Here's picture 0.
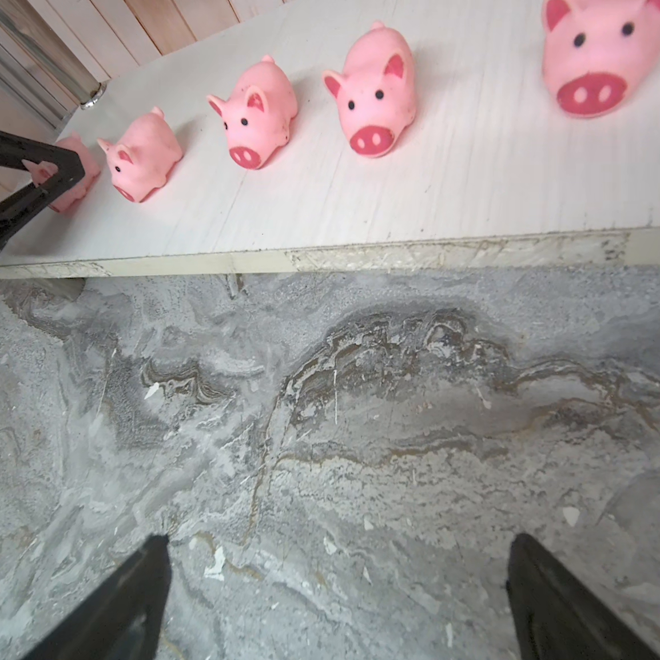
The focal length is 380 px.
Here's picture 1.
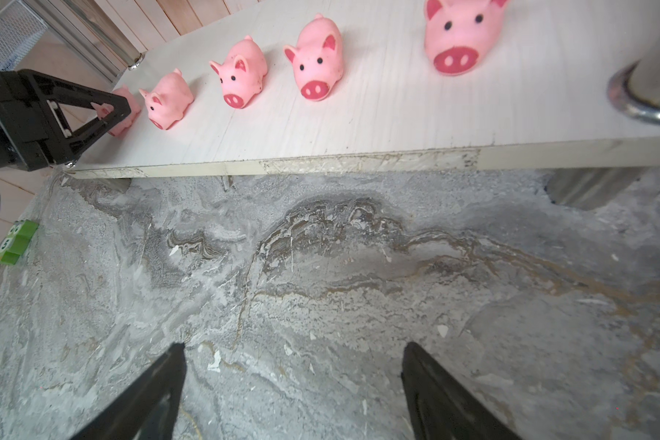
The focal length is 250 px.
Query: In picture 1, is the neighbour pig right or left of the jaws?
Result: left
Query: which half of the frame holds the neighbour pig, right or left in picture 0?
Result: left
